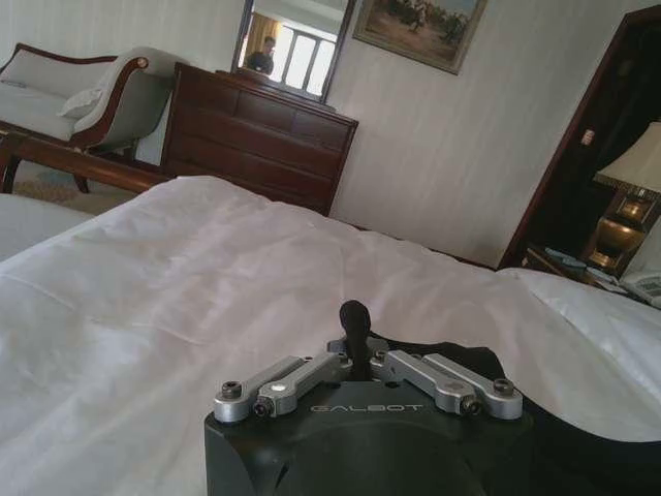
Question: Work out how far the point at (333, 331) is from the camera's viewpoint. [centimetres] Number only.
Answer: 63.3

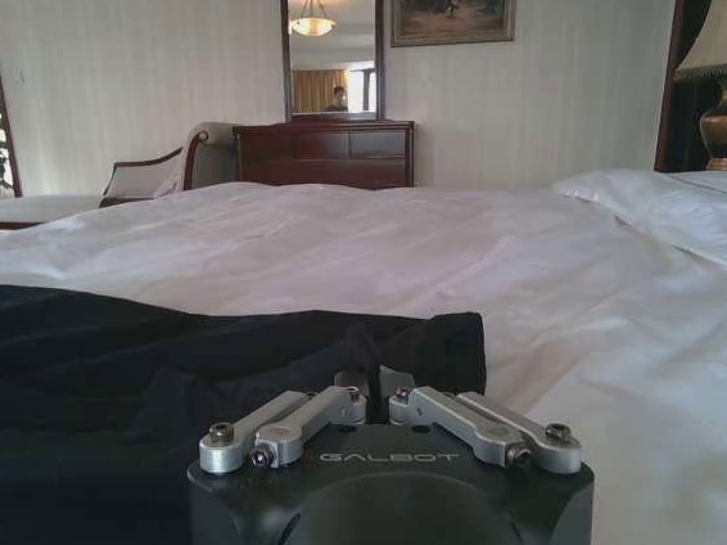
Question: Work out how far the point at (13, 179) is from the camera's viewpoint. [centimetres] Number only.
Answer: 405.1

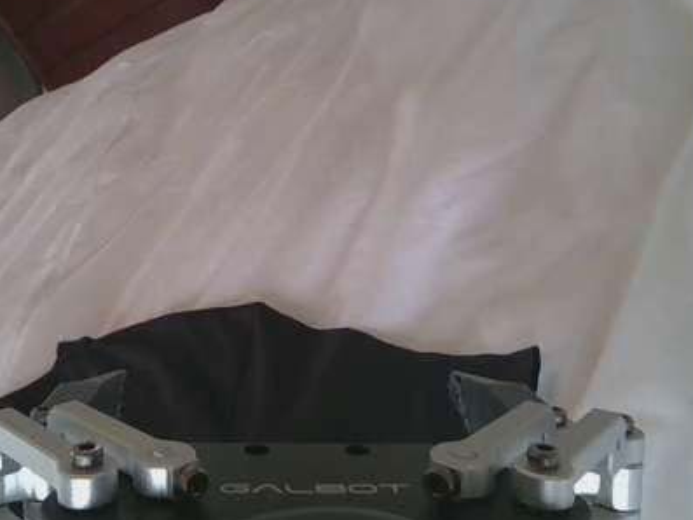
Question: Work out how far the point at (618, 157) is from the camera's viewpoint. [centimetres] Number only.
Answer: 44.0

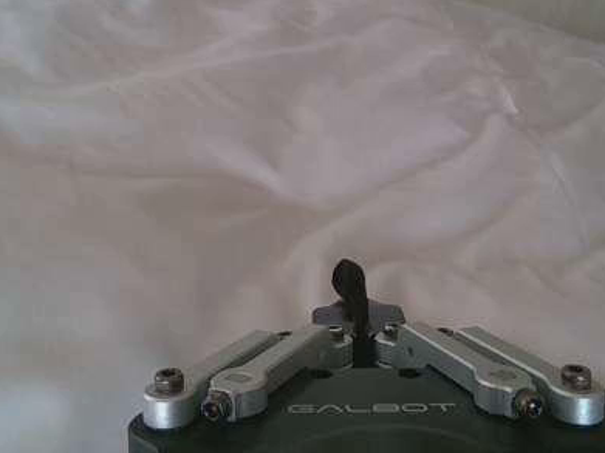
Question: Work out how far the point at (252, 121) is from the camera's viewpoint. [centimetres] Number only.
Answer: 40.1

